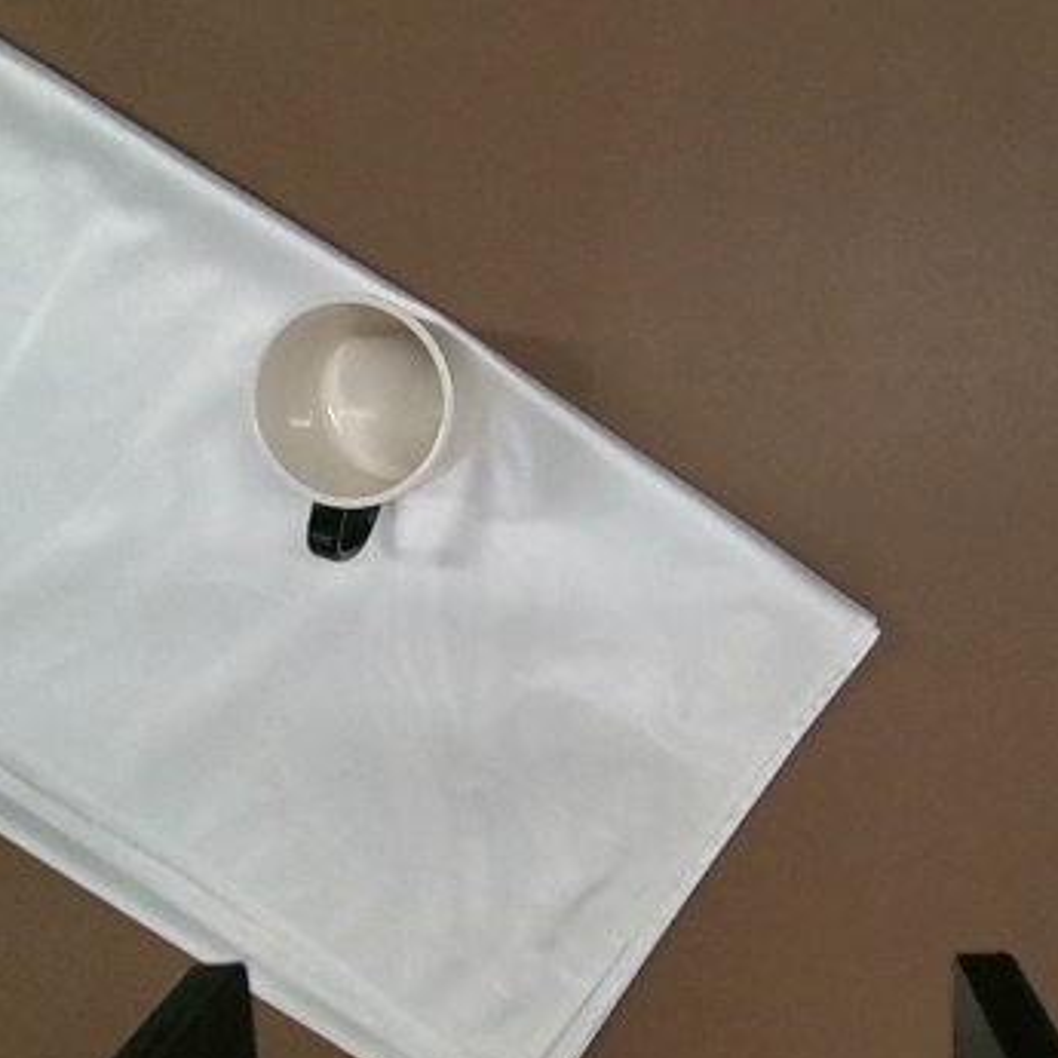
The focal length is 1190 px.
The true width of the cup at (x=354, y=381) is 10 centimetres.
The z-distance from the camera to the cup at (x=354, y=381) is 61 centimetres.
